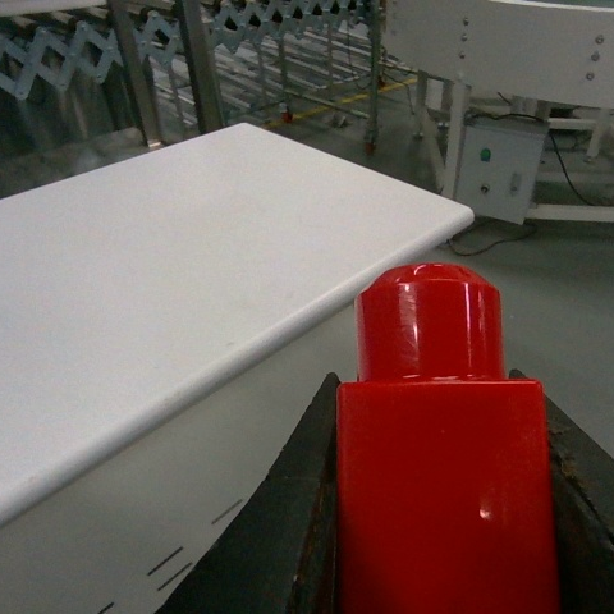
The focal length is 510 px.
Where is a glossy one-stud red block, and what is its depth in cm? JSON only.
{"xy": [441, 472], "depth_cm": 7.2}
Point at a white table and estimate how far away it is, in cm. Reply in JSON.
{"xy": [134, 270], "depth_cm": 56.1}
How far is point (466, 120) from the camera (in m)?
1.695
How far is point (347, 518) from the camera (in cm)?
6.9
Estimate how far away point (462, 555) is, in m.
0.070
